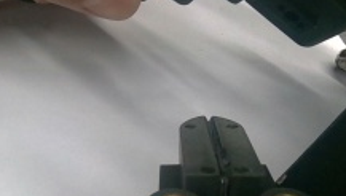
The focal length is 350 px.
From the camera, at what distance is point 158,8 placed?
189mm

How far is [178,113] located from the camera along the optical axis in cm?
14.5

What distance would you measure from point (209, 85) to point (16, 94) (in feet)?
0.271

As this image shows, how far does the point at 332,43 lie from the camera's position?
181 mm

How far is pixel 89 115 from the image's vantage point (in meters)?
0.141

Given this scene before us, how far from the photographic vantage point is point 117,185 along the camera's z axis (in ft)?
0.402

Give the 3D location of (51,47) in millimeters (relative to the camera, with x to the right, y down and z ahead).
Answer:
(-57, -24, 165)

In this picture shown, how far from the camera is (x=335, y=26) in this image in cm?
12.3

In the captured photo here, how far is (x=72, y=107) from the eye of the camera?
0.144 metres

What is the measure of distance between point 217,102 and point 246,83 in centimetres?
1.8

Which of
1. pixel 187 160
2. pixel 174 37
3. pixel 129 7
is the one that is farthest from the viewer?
pixel 174 37

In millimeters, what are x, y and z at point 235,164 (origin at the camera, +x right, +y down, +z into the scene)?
(14, 15, 77)

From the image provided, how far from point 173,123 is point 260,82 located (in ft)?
0.156

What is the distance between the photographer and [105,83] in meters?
0.153

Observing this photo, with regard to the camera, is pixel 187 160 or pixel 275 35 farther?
pixel 275 35

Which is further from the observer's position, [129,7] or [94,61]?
[94,61]

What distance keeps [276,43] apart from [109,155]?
103mm
